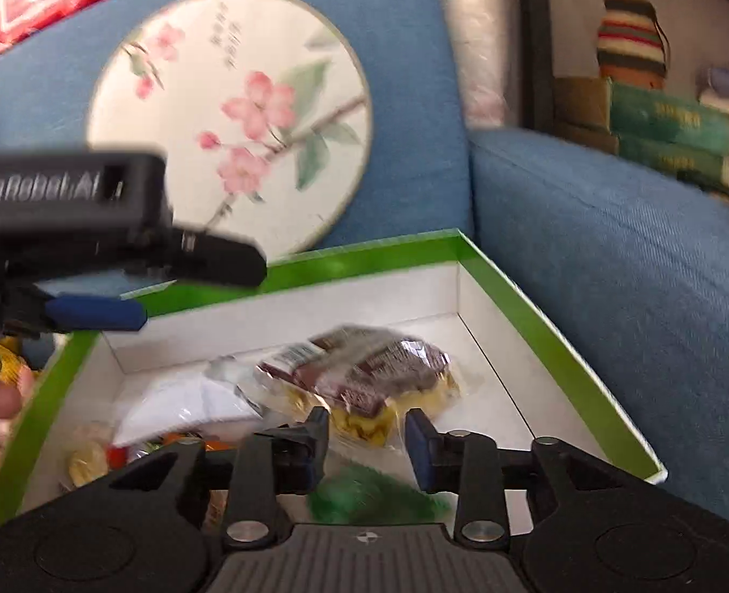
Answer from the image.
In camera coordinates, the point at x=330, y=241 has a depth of twenty-seven centimetres.
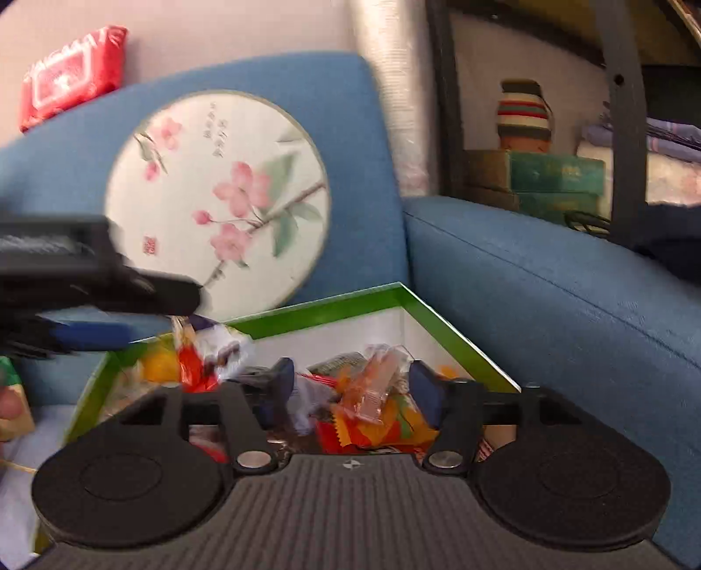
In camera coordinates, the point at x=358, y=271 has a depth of thirty centimetres.
